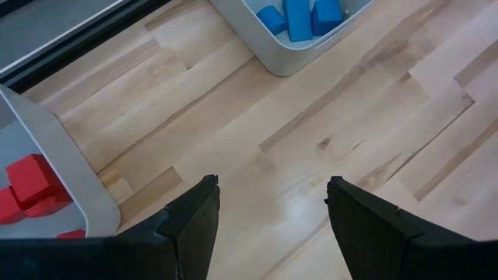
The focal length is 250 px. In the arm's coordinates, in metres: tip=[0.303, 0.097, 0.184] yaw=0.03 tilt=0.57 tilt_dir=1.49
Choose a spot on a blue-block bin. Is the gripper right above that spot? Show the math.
Blue-block bin: at (292, 54)
Where the gripper would land: (249, 194)
Gap right in the image: about 0.038 m
Gap up in the image: about 0.137 m
Image right, in the arm's axes = (cos(yaw), sin(yaw)) = (cos(0.03), sin(0.03)) = (1.000, 0.030)
Image up, in the arm's axes = (-sin(yaw), cos(yaw)) = (-0.030, 1.000)
Move = gap right * image right + gap up * image up = 0.038 * (1.000, 0.030) + 0.137 * (-0.030, 1.000) = (0.034, 0.138) m
Goal = tip + move = (0.303, 0.097) + (0.034, 0.138) = (0.337, 0.235) m
Length of the move = sqrt(0.034^2 + 0.138^2) = 0.142 m
Lined up (within 0.02 m)? 0.142 >= 0.02, so no
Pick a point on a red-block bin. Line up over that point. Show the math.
Red-block bin: at (74, 183)
Where the gripper would land: (249, 194)
Gap right in the image: about -0.163 m
Gap up in the image: about 0.009 m
Image right, in the arm's axes = (cos(yaw), sin(yaw)) = (cos(0.03), sin(0.03)) = (1.000, 0.030)
Image up, in the arm's axes = (-sin(yaw), cos(yaw)) = (-0.030, 1.000)
Move = gap right * image right + gap up * image up = -0.163 * (1.000, 0.030) + 0.009 * (-0.030, 1.000) = (-0.163, 0.004) m
Goal = tip + move = (0.303, 0.097) + (-0.163, 0.004) = (0.140, 0.101) m
Length of the move = sqrt((-0.163)^2 + 0.004^2) = 0.163 m
Lined up before moving (within 0.02 m)? 0.163 >= 0.02, so no
